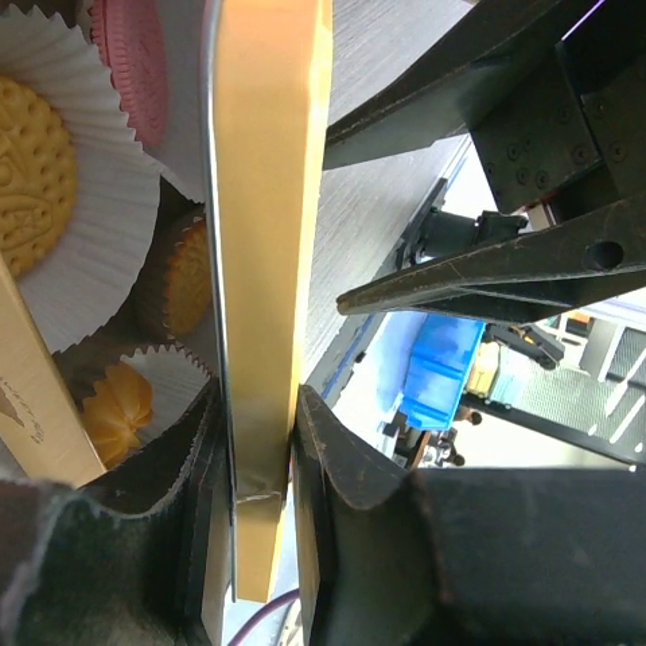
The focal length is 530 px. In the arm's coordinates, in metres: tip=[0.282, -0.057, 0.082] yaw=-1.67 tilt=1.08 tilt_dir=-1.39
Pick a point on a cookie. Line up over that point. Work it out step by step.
Cookie: at (8, 137)
Going straight down, the gripper lands at: (77, 320)
Error right in the picture: about -0.008 m
Error up in the picture: about 0.062 m
Picture right, in the arm's axes = (cos(yaw), sin(yaw)) = (cos(-1.67), sin(-1.67)) = (-0.099, -0.995)
Picture up, in the arm's axes = (-sin(yaw), cos(yaw)) = (0.995, -0.099)
Move = error right * picture right + error up * picture up = -0.008 * (-0.099, -0.995) + 0.062 * (0.995, -0.099) = (0.062, 0.002) m
Goal = tip + move = (0.282, -0.057) + (0.062, 0.002) = (0.344, -0.055) m
Length of the move = sqrt(0.062^2 + 0.002^2) = 0.062 m
Lined up to begin with (within 0.02 m)? 0.062 >= 0.02, so no
